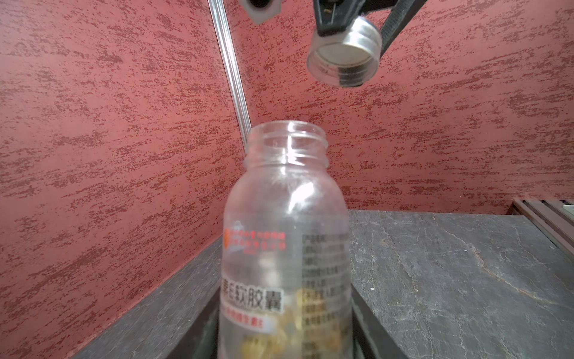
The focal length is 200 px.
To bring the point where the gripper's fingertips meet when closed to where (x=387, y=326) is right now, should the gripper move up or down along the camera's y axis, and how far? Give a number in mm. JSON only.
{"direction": "down", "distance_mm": 140}

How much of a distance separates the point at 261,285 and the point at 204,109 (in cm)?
64.6

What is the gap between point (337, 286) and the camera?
0.211ft

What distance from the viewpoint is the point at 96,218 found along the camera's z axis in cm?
38.7

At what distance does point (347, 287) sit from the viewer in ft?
0.227

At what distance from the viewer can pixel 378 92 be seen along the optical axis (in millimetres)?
539

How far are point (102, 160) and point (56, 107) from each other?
10.0 centimetres

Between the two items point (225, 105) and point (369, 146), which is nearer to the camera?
point (369, 146)

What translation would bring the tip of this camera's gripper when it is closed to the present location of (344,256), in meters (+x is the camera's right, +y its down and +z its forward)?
(0.021, -0.026, -0.025)

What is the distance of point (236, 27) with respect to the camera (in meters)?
0.668

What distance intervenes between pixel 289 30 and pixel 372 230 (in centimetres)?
57.2

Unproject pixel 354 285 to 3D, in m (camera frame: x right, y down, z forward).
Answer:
(0.122, 0.174, 0.352)

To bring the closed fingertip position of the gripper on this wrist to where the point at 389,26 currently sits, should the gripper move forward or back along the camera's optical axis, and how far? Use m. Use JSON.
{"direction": "forward", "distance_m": 0.037}

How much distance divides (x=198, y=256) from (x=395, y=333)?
1.526 ft

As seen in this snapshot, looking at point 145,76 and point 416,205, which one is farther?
point 416,205

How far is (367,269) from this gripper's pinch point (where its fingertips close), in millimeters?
344

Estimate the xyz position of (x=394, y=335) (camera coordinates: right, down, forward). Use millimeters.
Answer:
(145, 193, 265)

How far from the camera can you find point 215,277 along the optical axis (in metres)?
0.445

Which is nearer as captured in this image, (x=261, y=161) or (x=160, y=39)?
(x=261, y=161)

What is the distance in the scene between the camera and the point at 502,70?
0.424 metres

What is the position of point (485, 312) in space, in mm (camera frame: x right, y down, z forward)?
(268, 167, 268)

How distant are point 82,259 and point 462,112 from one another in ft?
2.769

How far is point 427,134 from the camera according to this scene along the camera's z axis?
0.518m

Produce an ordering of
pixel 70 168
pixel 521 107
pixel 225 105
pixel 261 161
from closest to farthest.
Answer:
1. pixel 261 161
2. pixel 70 168
3. pixel 521 107
4. pixel 225 105

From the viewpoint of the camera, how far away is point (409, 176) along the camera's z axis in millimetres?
568

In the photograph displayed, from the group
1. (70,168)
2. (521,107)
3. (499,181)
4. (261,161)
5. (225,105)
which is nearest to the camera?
(261,161)

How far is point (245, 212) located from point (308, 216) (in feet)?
0.066
